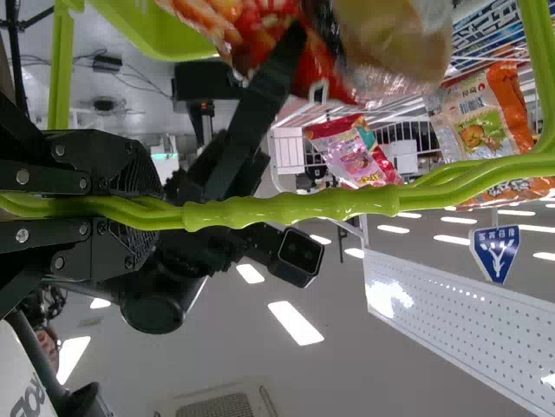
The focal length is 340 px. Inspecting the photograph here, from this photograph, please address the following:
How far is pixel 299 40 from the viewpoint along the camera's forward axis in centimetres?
17.4

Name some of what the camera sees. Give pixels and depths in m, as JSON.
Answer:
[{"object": "handles", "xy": [295, 207], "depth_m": 0.136}]

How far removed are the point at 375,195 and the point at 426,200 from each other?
21mm

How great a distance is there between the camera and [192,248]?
30.8cm

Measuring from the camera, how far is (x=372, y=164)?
0.808 metres

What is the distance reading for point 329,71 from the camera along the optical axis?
18.2cm

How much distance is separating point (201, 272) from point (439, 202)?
0.238m

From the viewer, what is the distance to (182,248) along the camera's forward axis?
1.008ft

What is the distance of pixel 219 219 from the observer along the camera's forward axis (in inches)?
5.45

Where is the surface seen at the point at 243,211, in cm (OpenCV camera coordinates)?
(-1.4, 0.3, 13.8)

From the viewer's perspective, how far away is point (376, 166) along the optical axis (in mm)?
808

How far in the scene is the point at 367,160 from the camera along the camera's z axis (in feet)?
2.644

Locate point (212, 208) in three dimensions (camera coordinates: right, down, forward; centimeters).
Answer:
(-2.6, 0.2, 13.8)

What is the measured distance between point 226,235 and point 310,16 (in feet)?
0.611
